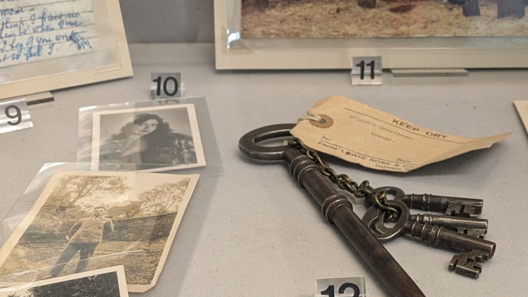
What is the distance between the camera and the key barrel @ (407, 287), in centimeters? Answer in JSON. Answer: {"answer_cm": 32.8}
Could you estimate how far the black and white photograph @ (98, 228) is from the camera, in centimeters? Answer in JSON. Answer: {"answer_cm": 36.7}
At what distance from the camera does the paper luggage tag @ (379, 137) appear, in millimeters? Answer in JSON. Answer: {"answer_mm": 409}
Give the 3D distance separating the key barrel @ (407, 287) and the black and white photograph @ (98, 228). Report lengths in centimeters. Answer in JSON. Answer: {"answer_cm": 12.5}
